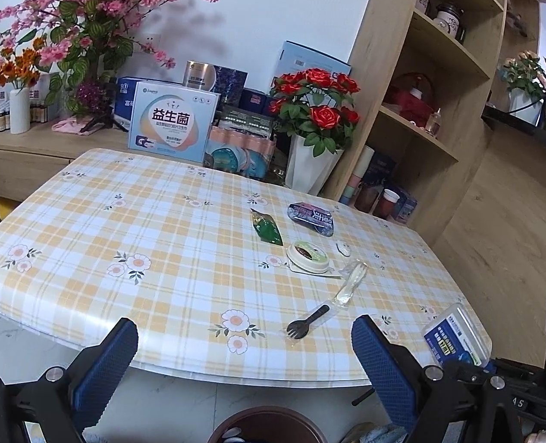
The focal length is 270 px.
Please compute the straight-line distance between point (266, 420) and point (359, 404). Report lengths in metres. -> They're about 0.503 m apart.
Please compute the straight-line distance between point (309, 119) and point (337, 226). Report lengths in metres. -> They're about 0.317 m apart.
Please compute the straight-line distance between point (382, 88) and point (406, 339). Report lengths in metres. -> They're about 0.675 m apart.
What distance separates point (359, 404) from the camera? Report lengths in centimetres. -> Approximately 77.1 cm.
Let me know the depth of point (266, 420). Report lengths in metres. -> About 0.471 m.
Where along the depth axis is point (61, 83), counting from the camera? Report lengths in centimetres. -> Looks like 69.8 cm.
